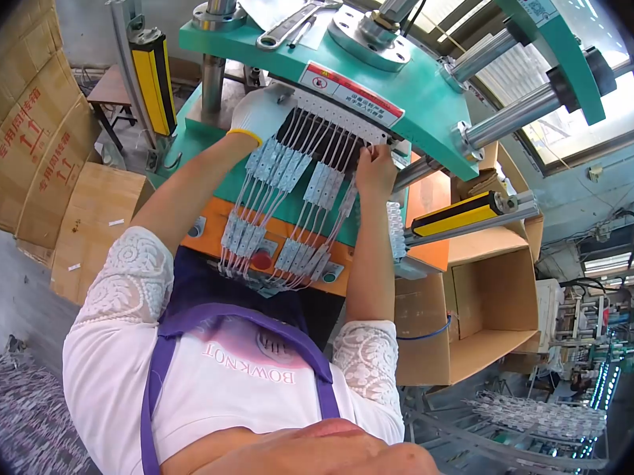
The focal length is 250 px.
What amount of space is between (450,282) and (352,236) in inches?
36.05

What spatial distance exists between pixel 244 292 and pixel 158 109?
1.605 ft

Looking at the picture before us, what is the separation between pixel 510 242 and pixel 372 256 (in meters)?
0.879

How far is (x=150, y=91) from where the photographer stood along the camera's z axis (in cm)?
21.4

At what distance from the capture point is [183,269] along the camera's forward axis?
1.734ft

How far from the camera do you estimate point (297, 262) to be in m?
0.500

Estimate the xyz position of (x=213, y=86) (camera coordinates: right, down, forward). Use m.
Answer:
(-0.180, -0.266, 0.341)

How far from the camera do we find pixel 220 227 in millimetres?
447

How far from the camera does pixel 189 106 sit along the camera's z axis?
1.407ft

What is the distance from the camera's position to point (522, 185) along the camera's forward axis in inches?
42.19

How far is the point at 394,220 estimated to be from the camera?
1.594 feet

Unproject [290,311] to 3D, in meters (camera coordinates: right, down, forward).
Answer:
(-0.066, 0.184, 0.585)

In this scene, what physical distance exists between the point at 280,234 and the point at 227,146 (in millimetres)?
201

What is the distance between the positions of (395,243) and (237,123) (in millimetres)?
372

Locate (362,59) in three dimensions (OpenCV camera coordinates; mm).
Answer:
(73, -274, 296)

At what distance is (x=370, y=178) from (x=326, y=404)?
360 mm

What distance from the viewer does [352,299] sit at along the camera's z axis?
16.42 inches

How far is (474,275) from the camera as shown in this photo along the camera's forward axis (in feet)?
3.719
